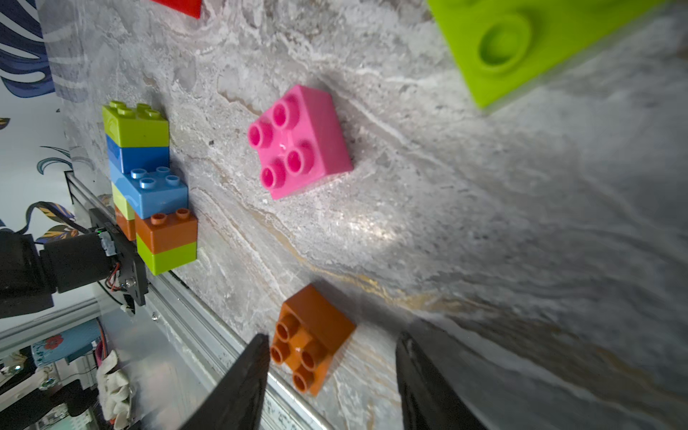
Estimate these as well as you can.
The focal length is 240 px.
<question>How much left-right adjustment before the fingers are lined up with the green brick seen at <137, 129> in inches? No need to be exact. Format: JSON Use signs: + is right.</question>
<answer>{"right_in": -6}</answer>
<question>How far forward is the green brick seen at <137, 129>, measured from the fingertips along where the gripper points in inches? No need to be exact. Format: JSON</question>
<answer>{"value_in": 5}</answer>
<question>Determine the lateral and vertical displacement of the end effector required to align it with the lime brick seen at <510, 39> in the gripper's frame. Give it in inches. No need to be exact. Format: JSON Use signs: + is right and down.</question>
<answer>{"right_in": 1, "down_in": -4}</answer>
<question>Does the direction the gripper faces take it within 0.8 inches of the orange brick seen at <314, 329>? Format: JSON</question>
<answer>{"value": true}</answer>
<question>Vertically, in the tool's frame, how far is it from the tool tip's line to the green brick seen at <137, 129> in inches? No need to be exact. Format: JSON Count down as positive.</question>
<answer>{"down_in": -2}</answer>
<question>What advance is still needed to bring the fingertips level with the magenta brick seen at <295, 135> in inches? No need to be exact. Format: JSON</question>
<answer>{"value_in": 1}</answer>
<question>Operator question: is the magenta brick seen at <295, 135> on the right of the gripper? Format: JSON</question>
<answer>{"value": false}</answer>
